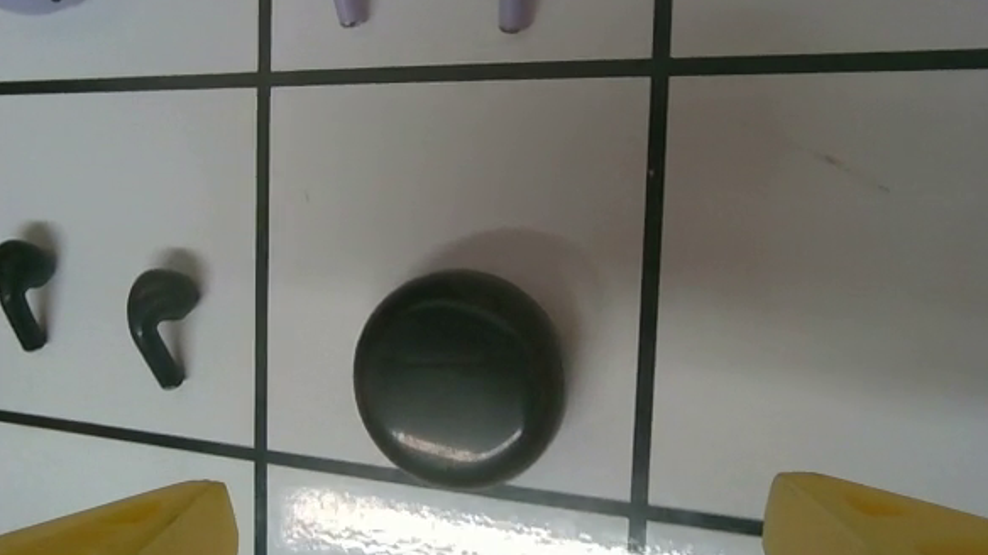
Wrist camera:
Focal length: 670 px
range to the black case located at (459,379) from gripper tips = 5 cm
